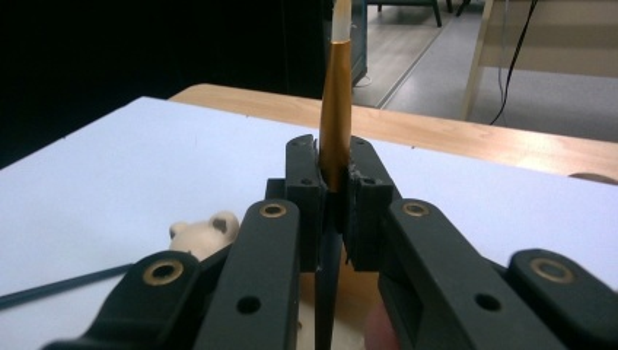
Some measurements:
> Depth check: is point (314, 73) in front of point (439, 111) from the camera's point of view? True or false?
true
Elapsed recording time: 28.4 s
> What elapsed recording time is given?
The elapsed recording time is 28.4 s.
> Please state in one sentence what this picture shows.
The picture shows a dark gripper grasping a paintbrush over a white table, with a small cream-coloured animal figure behind it.
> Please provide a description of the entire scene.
A dark gripper holds an upright paintbrush with a gold-coloured metal section and a pale tip above a white tabletop. To the left are a cream-coloured figure with rounded ears and a thin dark rod. A light wooden edge borders the table, and a grey floor is visible in the background.
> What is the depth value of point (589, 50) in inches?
43.5 in
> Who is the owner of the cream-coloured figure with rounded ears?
The photo cannot tell.
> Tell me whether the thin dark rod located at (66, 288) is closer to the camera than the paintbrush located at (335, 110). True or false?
false
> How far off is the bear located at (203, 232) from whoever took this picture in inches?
4.2 in
